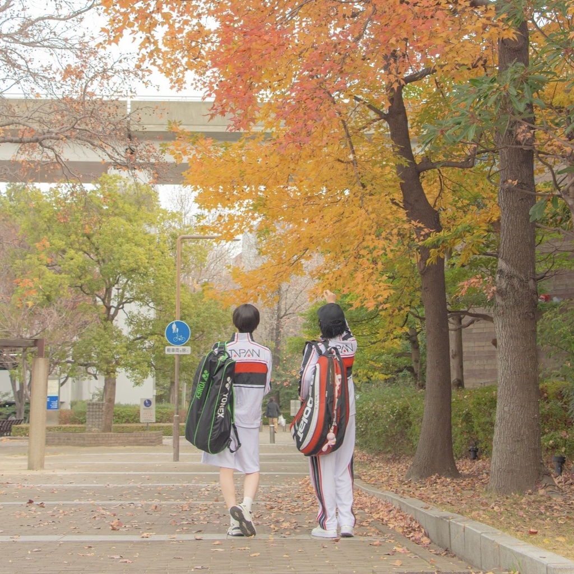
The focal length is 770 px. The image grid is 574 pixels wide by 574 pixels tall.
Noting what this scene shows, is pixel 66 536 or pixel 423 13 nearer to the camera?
pixel 66 536

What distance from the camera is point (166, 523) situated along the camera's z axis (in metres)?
7.34

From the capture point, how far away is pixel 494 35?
8.34 metres

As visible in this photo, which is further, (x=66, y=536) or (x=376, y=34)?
(x=376, y=34)

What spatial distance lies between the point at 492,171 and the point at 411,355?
26.1 ft

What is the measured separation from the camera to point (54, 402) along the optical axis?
3419 centimetres

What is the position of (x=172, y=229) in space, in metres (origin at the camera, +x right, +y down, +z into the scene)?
(-4.74, -2.37, 31.81)

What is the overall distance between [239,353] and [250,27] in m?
4.22

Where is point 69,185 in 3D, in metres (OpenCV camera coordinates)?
(-3.74, -1.75, 13.21)

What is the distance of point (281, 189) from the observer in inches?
433

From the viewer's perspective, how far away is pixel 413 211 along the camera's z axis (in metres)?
11.2

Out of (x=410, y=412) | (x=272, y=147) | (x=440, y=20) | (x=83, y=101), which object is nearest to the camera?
(x=440, y=20)

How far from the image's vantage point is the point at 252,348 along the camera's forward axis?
639 cm

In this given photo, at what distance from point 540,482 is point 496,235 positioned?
217 inches

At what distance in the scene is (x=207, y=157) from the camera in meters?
11.3

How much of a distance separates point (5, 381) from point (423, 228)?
1656 inches

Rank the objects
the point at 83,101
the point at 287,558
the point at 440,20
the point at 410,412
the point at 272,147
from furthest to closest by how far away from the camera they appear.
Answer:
the point at 410,412 > the point at 83,101 > the point at 272,147 > the point at 440,20 > the point at 287,558

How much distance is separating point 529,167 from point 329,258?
3.61 metres

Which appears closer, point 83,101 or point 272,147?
point 272,147

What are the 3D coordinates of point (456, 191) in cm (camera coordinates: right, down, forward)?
(282, -159, 1287)

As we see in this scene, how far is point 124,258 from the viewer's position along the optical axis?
28000mm

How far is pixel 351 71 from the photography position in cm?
895

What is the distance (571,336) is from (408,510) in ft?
13.7
